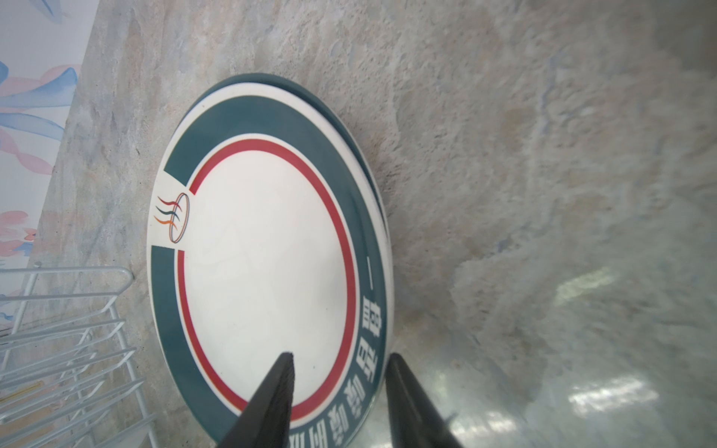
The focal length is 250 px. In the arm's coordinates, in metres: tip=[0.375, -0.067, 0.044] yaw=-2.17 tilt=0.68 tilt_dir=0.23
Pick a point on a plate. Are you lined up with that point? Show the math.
Plate: pixel (270, 271)
Going straight down, the gripper lands at: (348, 355)
Error right in the picture ≈ -0.053 m
Error up in the picture ≈ 0.024 m
Picture right, in the arm's axes = (cos(yaw), sin(yaw)) = (cos(-2.17), sin(-2.17)) = (-0.564, -0.826)
Picture up, in the arm's axes = (-sin(yaw), cos(yaw)) = (0.826, -0.564)
Move = error right × picture right + error up × picture up = -0.053 × (-0.564, -0.826) + 0.024 × (0.826, -0.564) = (0.050, 0.030) m
Target = tip + move = (0.375, -0.067) + (0.050, 0.030) = (0.425, -0.037) m
Length of the move = √(0.050² + 0.030²) = 0.058 m
Lined up (within 0.02 m)? 0.058 ≥ 0.02, so no
